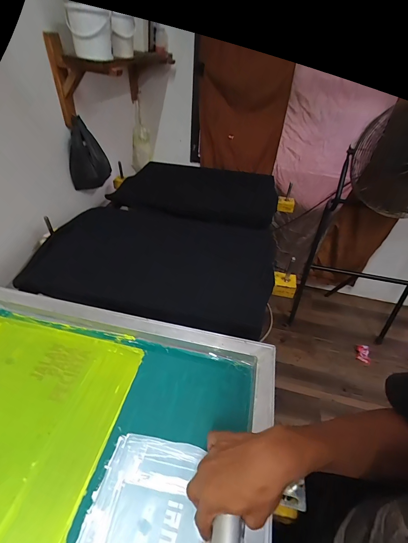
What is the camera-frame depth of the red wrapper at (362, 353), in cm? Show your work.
Edge pixels: (364, 345), (364, 363)
Physical size across the view: about 10.6 cm
Size in the image = 363 - 345 = 18 px
Focal length: about 270 px
Depth = focal length * physical size / size in the image = 270 * 10.6 / 18 = 159.0 cm
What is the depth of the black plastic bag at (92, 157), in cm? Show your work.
Edge pixels: (73, 116), (97, 188)
Physical size across the view: about 29.2 cm
Size in the image = sqrt((97 - 73)^2 + (188 - 116)^2) = 76 px
Depth = focal length * physical size / size in the image = 270 * 29.2 / 76 = 103.7 cm
